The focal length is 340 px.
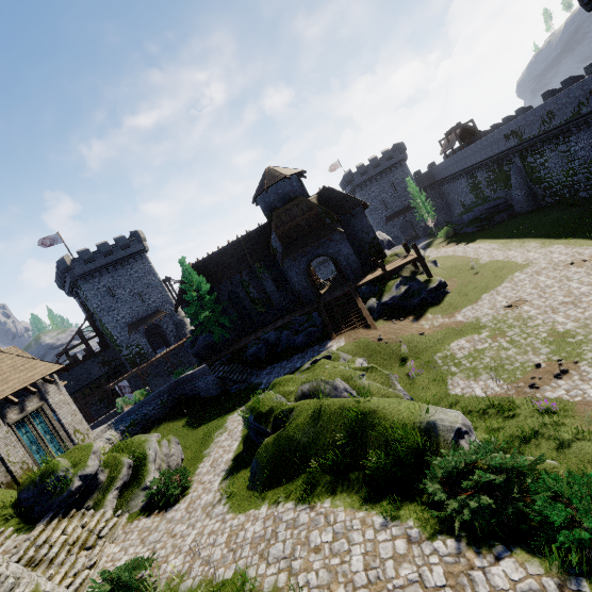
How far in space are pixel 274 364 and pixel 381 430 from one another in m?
17.4

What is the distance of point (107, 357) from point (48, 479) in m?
34.8

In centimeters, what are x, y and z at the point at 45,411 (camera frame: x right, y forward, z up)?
(-1490, 1959, -682)

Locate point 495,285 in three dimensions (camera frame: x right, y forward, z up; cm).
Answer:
(1429, 2528, 77)

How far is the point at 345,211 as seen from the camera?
32825 millimetres

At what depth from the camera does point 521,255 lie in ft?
94.5

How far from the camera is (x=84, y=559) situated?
1162 cm

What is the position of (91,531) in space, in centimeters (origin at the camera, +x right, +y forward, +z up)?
(-797, 1296, -911)

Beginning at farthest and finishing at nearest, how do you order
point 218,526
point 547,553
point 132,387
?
1. point 132,387
2. point 218,526
3. point 547,553

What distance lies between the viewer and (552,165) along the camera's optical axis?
36578mm

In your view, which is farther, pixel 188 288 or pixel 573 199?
pixel 573 199

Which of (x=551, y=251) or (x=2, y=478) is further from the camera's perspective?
(x=551, y=251)

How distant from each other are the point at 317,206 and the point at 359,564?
2671 centimetres

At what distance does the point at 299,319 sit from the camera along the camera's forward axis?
2847 cm

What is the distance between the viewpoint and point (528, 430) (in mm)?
11666

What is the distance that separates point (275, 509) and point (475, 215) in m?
47.6

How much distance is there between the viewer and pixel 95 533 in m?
12.7

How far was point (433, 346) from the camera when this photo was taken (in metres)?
21.1

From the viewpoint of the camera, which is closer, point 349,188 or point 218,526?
point 218,526

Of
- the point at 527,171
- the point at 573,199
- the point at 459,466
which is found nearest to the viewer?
the point at 459,466

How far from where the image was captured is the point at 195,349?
106 feet

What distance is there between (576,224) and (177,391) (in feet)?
117

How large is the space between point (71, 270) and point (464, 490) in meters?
48.3
